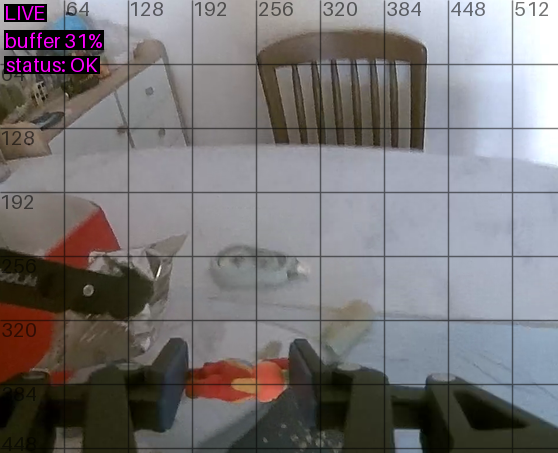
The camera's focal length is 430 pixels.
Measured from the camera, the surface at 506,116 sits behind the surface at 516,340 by 0.737 m.
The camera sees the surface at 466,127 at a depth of 1.072 m.
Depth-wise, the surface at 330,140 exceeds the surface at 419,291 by 0.795 m.
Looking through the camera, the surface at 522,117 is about 1.009 m away.
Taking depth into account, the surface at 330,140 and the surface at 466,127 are 0.375 m apart.
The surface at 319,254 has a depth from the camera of 0.395 m.
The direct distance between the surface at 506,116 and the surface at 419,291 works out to 0.911 m.
